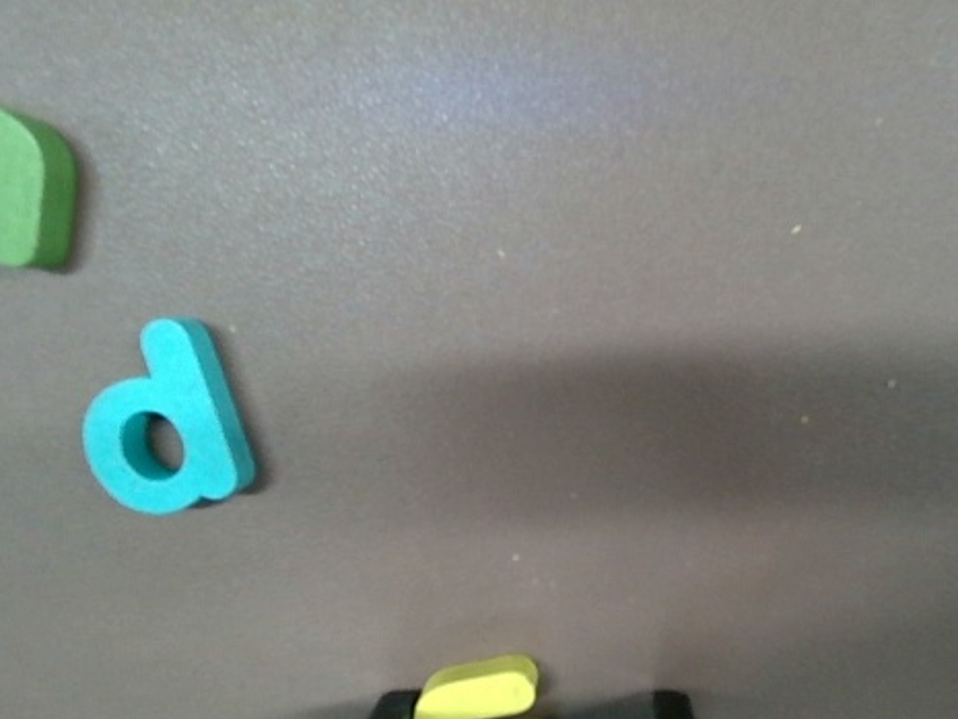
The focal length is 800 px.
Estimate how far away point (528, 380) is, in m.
0.14
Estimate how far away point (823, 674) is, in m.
0.15
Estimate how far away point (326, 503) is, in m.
0.15
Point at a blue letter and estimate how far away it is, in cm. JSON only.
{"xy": [186, 392], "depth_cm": 13.5}
